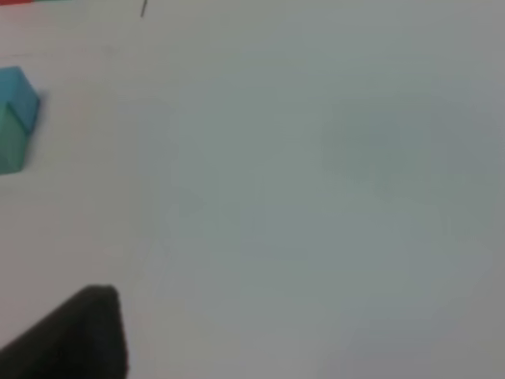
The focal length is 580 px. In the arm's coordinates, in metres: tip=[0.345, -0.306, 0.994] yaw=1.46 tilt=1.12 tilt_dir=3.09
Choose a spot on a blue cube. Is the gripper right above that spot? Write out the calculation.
Blue cube: at (17, 95)
Where the gripper would land: below the picture
Offset right in the picture ~ -0.244 m
Offset up in the picture ~ 0.289 m
Picture right, in the arm's axes = (cos(yaw), sin(yaw)) = (cos(1.46), sin(1.46)) = (0.111, 0.994)
Picture up, in the arm's axes = (-sin(yaw), cos(yaw)) = (-0.994, 0.111)
Move = offset right * picture right + offset up * picture up = -0.244 * (0.111, 0.994) + 0.289 * (-0.994, 0.111) = (-0.314, -0.210) m
New position = tip + move = (0.345, -0.306) + (-0.314, -0.210) = (0.031, -0.516) m
Length of the move = sqrt((-0.314)**2 + (-0.210)**2) = 0.378 m
Lined up (within 0.02 m)? 0.378 >= 0.02, so no
